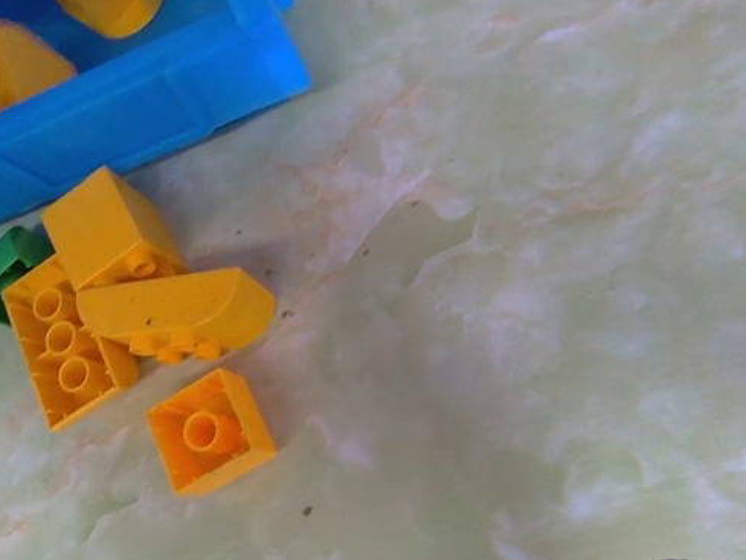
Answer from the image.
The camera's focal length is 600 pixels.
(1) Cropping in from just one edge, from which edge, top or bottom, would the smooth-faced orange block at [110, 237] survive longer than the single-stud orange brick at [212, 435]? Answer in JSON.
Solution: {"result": "bottom"}
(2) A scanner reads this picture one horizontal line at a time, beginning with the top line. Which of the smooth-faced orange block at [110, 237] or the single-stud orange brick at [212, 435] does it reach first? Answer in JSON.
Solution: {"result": "the smooth-faced orange block"}
